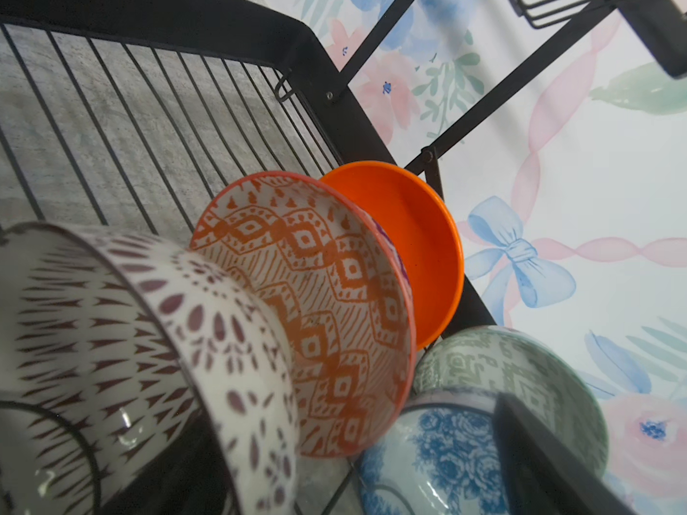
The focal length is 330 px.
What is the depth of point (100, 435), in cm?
12.4
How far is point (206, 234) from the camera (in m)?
0.15
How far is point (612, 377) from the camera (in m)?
0.39
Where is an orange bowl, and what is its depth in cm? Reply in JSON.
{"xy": [386, 190], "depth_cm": 19.7}
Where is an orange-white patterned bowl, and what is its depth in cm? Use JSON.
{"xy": [282, 232], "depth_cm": 17.5}
